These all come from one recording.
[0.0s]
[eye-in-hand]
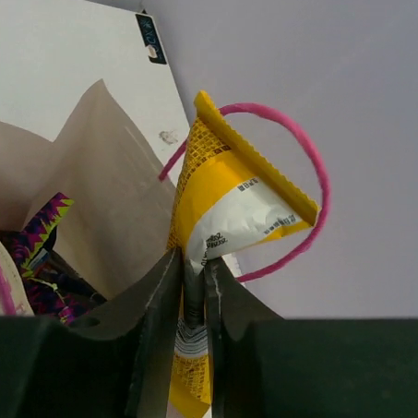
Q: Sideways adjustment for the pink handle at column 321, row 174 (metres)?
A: right: 0.140 meters
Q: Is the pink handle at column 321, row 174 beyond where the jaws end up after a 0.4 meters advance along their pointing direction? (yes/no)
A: no
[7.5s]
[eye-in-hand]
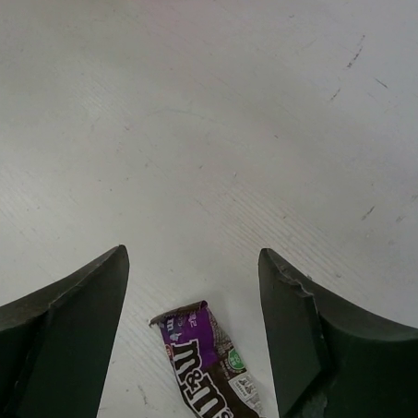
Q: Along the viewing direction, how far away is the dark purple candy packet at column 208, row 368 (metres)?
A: about 0.265 meters
